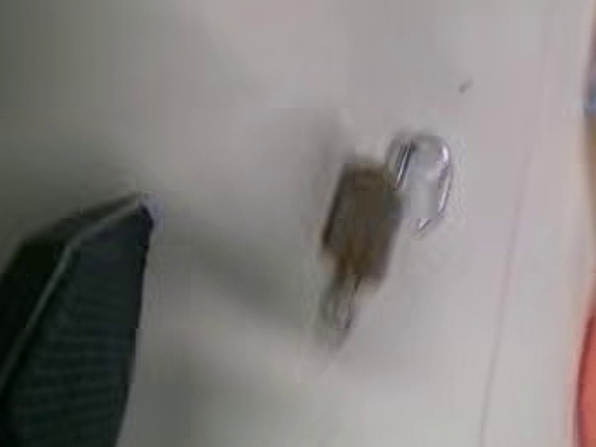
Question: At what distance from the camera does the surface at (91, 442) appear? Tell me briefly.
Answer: Its depth is about 7.4 cm.

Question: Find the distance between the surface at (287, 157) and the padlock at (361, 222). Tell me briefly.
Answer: Best guess: 2.5 cm.

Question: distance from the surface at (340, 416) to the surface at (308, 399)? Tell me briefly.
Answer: Around 1.5 cm.

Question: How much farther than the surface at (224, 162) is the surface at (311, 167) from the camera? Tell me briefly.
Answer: Roughly 2.1 cm.

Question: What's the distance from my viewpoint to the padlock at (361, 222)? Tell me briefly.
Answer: 15.0 cm.

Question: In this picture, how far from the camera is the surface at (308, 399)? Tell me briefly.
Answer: I'd say 14.5 cm.

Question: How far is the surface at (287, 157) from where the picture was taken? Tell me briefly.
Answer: Its depth is about 13.6 cm.

